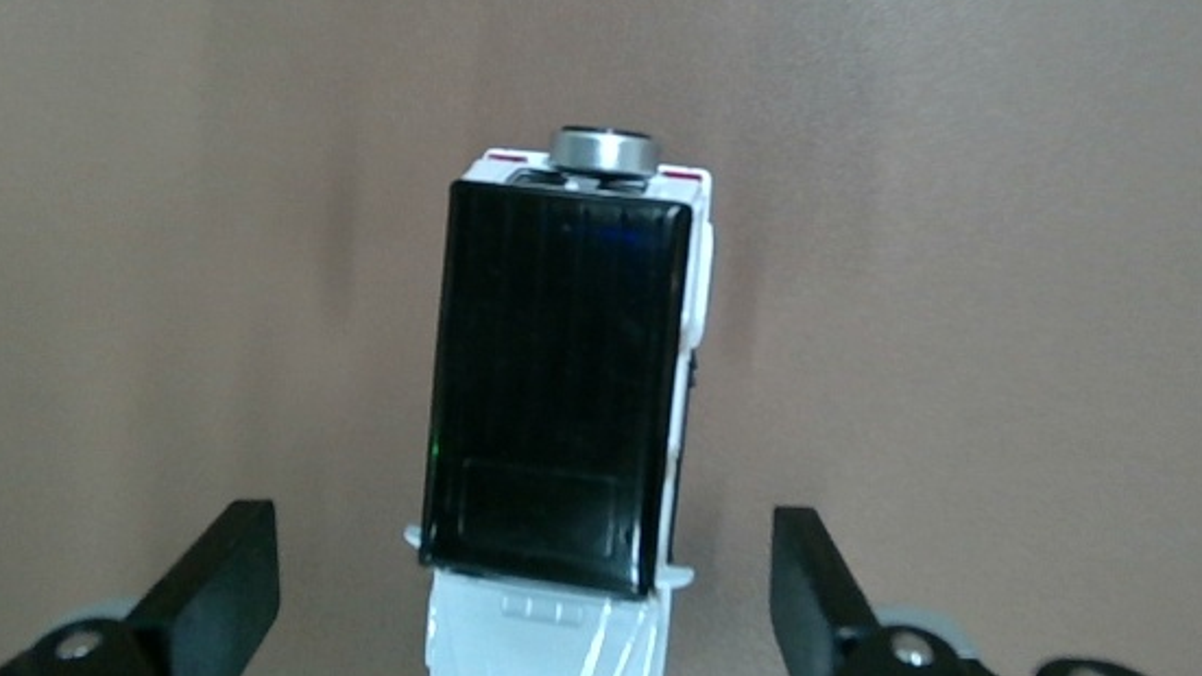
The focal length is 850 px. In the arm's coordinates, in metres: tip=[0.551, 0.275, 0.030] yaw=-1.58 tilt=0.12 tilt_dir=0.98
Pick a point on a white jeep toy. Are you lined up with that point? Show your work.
White jeep toy: at (555, 432)
Spot straight below the gripper: (532, 524)
Error right in the image ≈ 0.009 m
Error up in the image ≈ 0.027 m
Image right, in the arm's axes = (cos(yaw), sin(yaw)) = (cos(-1.58), sin(-1.58)) = (-0.009, -1.000)
Image up, in the arm's axes = (-sin(yaw), cos(yaw)) = (1.000, -0.009)
Move = error right · image right + error up · image up = 0.009 · (-0.009, -1.000) + 0.027 · (1.000, -0.009) = (0.027, -0.009) m
New position = tip + move = (0.551, 0.275) + (0.027, -0.009) = (0.578, 0.266) m
Distance to move = √(0.027² + (-0.009)²) = 0.028 m
Lined up (within 0.02 m)? 0.028 ≥ 0.02, so no
